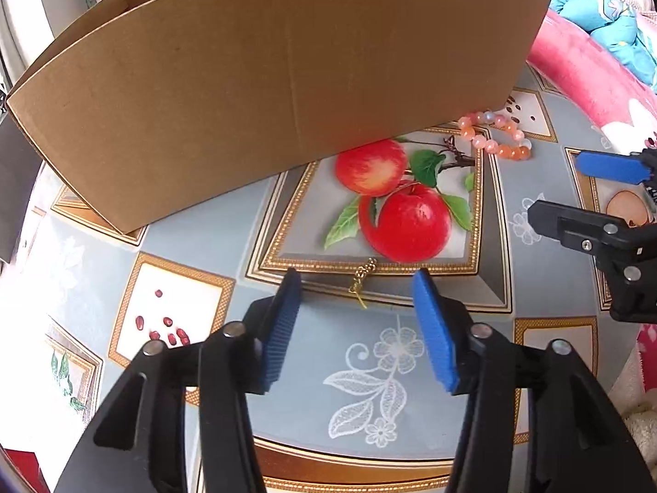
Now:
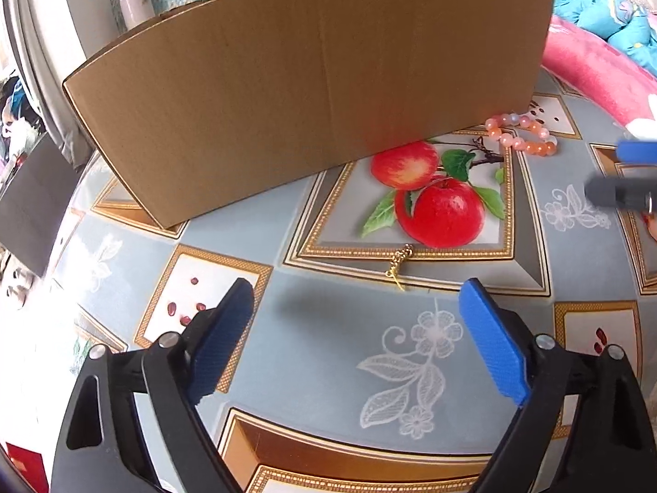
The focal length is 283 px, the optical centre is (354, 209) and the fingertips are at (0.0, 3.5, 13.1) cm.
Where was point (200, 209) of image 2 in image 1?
[159, 213]
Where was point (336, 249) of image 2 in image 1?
[299, 262]
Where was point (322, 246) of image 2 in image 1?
[284, 258]
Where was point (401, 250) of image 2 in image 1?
[364, 265]
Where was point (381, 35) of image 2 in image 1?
[354, 34]
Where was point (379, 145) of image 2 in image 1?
[345, 143]
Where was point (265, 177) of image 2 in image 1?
[224, 179]
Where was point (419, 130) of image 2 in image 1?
[388, 128]
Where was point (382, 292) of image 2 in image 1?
[345, 309]
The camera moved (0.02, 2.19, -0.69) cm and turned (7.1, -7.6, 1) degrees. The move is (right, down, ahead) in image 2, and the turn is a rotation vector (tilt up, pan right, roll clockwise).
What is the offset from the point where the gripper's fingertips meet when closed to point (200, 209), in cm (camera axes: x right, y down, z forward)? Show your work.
Match in image 1: (159, 213)
Lens distortion: large, but it has little effect on this depth
With the camera's turn undone = (159, 213) rotated by (-7.1, 7.6, -1) degrees = (209, 250)
Parallax in y = 250 - 209 = 41 px
Pixels from centre = 250 - 209 = 41 px
Depth = (focal length × move down - pixels from centre × move ahead) / parallax = (283 × 2.19 - 41 × (-0.69)) / 41 = (619.77 - (-28.29)) / 41 = 648.06 / 41 = 15.8 cm
Right of the camera ≈ -9.6 cm
Down from the camera ≈ 0.0 cm
From the fingertips = (right, down, depth) - fingertips = (-9.6, 0.0, 15.8) - (0.0, 3.5, 13.1) = (-9.6, -3.5, 2.7) cm
If I closed now, would that point be between the fingertips? no
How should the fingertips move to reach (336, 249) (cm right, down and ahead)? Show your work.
Match in image 1: (299, 262)
Lens distortion: small
With the camera's turn undone = (299, 262) rotated by (-7.1, 7.6, -1) degrees = (337, 299)
Parallax in y = 299 - 249 = 50 px
Pixels from centre = 299 - 209 = 90 px
Depth = (focal length × move down - pixels from centre × move ahead) / parallax = (283 × 2.19 - 90 × (-0.69)) / 50 = (619.77 - (-62.1)) / 50 = 681.87 / 50 = 13.6 cm
Right of the camera = (x - centre x) × depth / focal length = (336 - 354) × 13.6 / 283 = -0.9 cm
Down from the camera = (y - centre y) × depth / focal length = (249 - 209) × 13.6 / 283 = 1.9 cm
From the fingertips = (right, down, depth) - fingertips = (-0.9, 1.9, 13.6) - (0.0, 3.5, 13.1) = (-0.9, -1.6, 0.5) cm
If I closed now, would that point be between the fingertips? maybe
